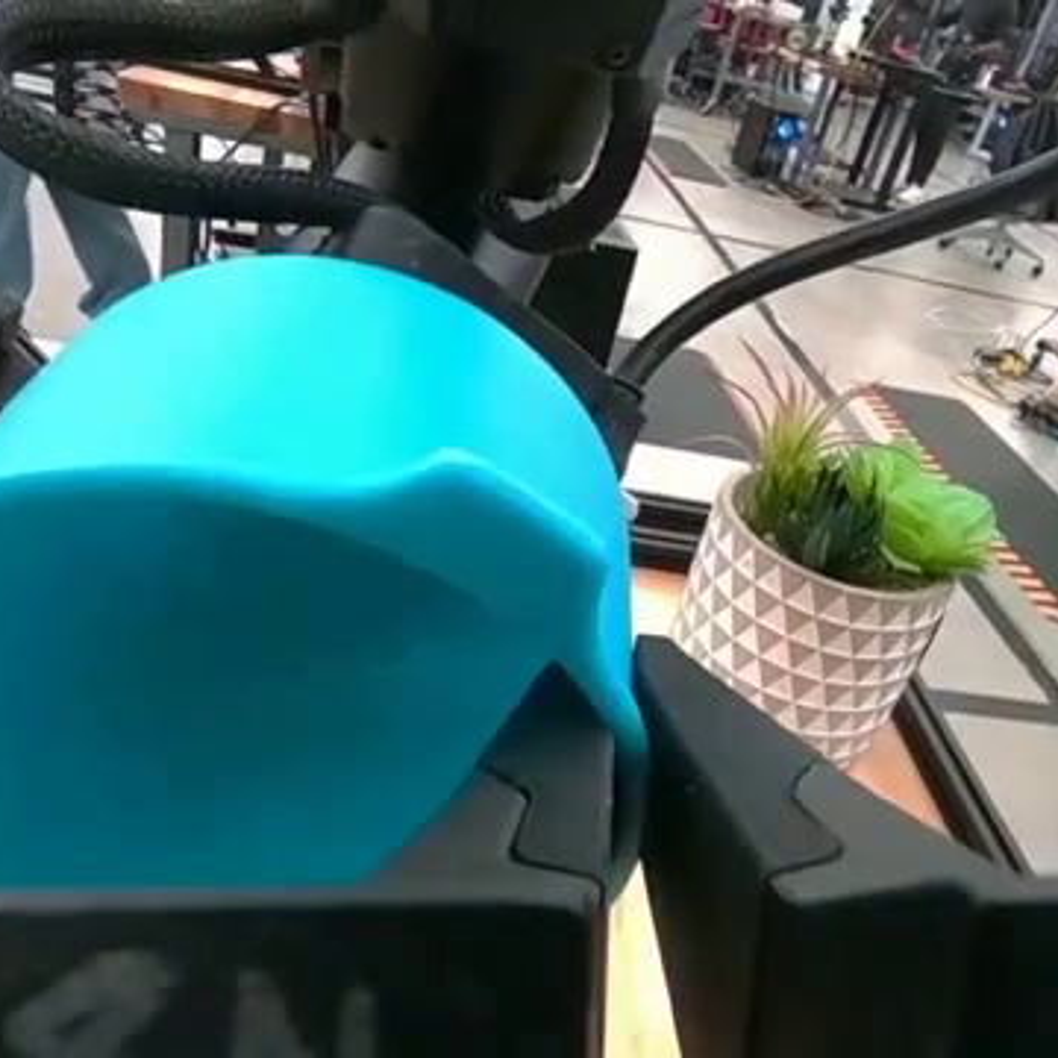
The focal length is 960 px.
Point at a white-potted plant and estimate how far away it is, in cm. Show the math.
Position in the image: (841, 542)
Opposite edges: (717, 496), (934, 632)
Span in the image = √((934 − 717)² + (632 − 496)²) = 256 px
Physical span ≈ 12.7 cm
Depth = focal length × physical span / span in the image = 960 × 12.7 / 256 = 47.6 cm
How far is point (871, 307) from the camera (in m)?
4.517
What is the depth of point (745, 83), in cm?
553.8
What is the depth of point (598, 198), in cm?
20.5
